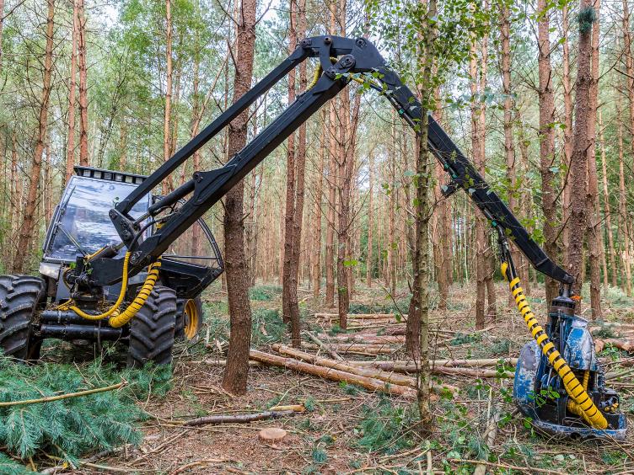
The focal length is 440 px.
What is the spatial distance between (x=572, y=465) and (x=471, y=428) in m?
0.73

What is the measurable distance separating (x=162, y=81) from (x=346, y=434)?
51.9 ft

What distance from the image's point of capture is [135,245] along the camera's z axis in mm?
4593

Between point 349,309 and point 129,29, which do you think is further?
point 129,29

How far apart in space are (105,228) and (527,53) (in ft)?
39.3

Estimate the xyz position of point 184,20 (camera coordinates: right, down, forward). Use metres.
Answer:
(-4.33, -7.09, 14.32)

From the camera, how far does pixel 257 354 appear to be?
602cm

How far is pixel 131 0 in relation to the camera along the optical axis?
14.6 m

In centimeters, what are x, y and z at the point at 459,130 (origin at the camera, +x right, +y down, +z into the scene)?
(589, -439, 1786)

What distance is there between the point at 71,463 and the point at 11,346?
230 centimetres

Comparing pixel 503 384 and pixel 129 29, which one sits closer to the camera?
pixel 503 384

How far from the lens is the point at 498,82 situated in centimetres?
1301

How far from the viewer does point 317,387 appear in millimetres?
5270

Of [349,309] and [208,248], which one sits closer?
[208,248]

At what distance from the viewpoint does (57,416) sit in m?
3.27

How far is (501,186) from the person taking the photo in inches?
132

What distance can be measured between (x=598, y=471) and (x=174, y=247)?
563cm

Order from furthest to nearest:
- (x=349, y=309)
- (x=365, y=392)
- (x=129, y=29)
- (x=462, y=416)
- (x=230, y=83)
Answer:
(x=230, y=83) > (x=129, y=29) > (x=349, y=309) > (x=365, y=392) > (x=462, y=416)

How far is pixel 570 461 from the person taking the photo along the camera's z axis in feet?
10.5

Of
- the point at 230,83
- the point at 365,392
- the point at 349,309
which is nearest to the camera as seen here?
the point at 365,392

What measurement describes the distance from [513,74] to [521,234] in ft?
44.6

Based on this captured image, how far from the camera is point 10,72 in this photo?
14.8 metres

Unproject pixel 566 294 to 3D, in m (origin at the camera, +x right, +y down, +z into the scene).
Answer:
(2.21, 0.50, 3.81)
